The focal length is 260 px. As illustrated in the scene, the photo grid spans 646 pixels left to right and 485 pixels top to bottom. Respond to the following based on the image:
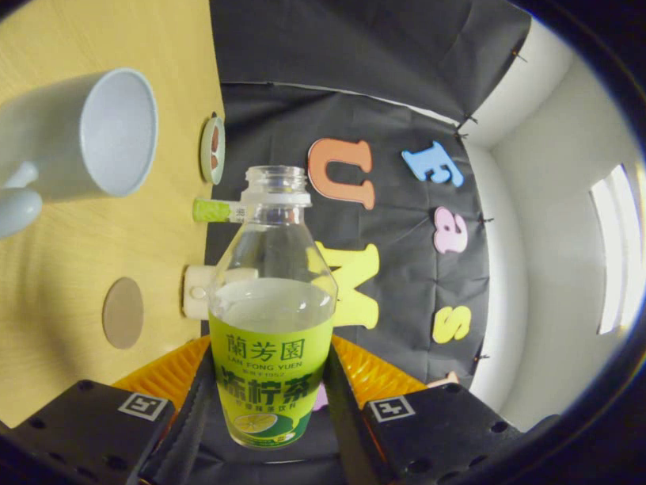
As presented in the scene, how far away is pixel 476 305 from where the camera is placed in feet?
3.703

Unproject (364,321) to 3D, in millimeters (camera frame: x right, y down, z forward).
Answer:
(166, 336, 912)

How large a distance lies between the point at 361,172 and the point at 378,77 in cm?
58.5

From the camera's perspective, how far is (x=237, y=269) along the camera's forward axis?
0.097 meters

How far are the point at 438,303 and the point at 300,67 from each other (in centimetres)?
133.3

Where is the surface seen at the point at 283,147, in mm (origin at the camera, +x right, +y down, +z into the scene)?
(-139, -421, 912)

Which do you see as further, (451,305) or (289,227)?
(451,305)

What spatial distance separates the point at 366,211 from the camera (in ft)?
3.267

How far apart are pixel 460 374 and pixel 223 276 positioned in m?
1.450

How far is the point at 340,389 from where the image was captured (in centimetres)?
9.2

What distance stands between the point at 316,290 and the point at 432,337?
3.741ft

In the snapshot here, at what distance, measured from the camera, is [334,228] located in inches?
36.82

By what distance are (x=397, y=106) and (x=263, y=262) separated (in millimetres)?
1446

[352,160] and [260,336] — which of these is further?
[352,160]

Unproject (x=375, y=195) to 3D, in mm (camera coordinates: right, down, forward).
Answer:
(223, -219, 1025)

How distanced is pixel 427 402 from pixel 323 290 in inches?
2.70

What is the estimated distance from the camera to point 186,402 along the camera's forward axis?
0.064 m

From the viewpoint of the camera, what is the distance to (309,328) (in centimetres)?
9.5

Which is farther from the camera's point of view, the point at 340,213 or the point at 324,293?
the point at 340,213

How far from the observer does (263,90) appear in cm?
92.0

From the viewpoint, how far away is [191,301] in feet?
1.480
